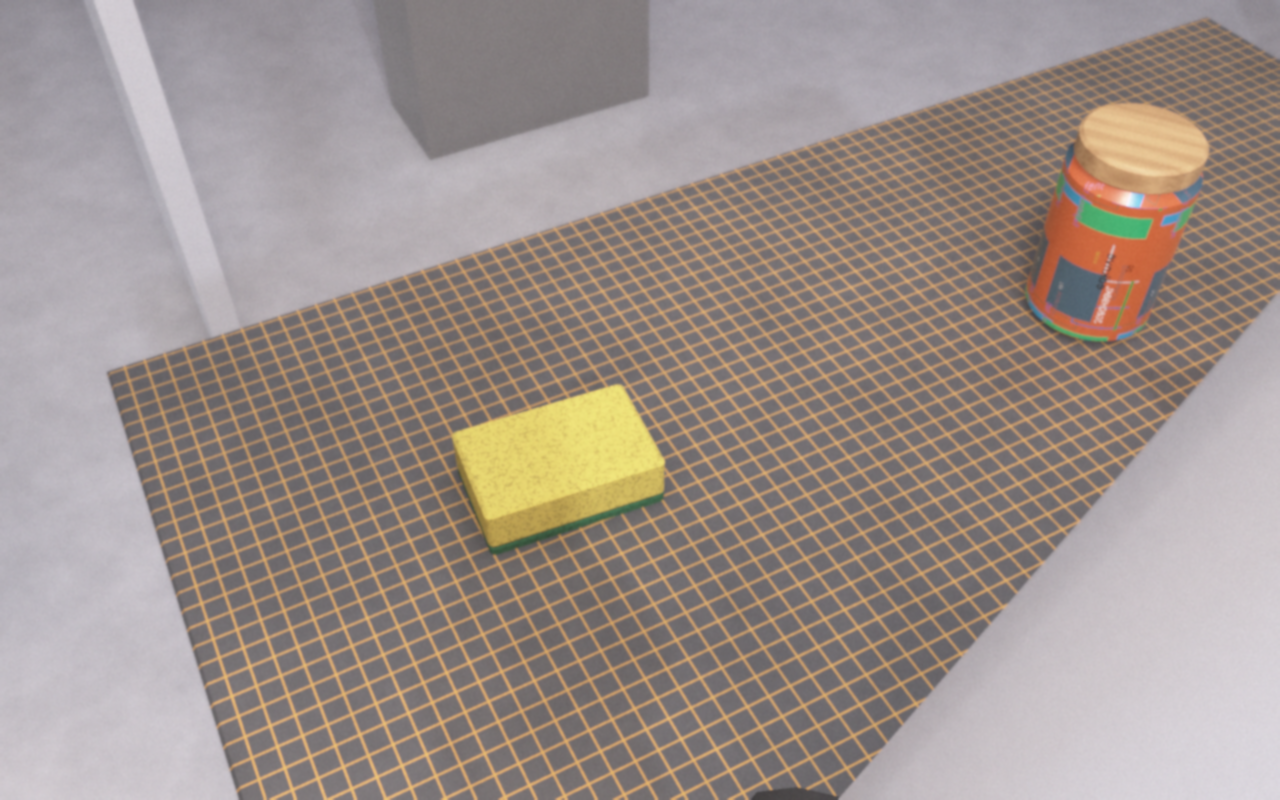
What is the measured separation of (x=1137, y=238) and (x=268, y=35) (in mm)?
2038

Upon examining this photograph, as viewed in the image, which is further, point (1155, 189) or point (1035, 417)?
point (1035, 417)

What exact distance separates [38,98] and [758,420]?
197.5 cm

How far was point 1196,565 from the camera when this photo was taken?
11.4 centimetres

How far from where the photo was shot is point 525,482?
1.917ft

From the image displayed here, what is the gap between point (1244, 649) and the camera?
4.34 inches

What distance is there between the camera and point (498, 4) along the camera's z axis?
1.899 metres

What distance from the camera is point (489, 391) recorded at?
67.0 centimetres

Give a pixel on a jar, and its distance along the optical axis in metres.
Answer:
[1116,220], 0.629 metres

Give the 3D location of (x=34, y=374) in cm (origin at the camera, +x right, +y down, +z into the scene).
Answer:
(-84.4, -3.6, 168.6)

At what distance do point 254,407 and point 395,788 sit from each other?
24.6 cm

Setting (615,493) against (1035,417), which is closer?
(615,493)

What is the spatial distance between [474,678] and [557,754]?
0.177ft

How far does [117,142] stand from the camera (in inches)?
81.61

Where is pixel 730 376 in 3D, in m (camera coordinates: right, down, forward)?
(0.051, -0.013, 0.677)

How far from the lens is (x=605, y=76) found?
2.087m

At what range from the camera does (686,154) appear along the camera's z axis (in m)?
2.043

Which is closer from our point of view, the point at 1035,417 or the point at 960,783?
the point at 960,783
